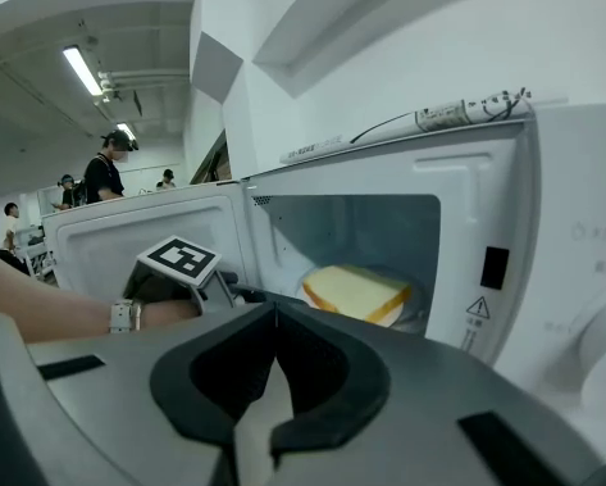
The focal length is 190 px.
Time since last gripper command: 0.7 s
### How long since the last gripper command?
0.7 s

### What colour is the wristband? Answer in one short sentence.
The wristband is white.

### the depth at the spot at column 351, row 221, in m? Reply in plain English.
Roughly 0.487 m.

### distance camera the white plate near column 393, row 317
Measure in m. Reply in plain English.
I'd estimate 0.246 m.

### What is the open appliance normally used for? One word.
Heating

### What's the range from the camera to the spot at column 309, row 268, in m? Reply in plain English.
Somewhere near 0.425 m.

### Estimate depth: the toast near column 355, row 290. Measure in m. Reply in plain English.
It's 0.271 m away.

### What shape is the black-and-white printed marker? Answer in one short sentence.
The marker is square.

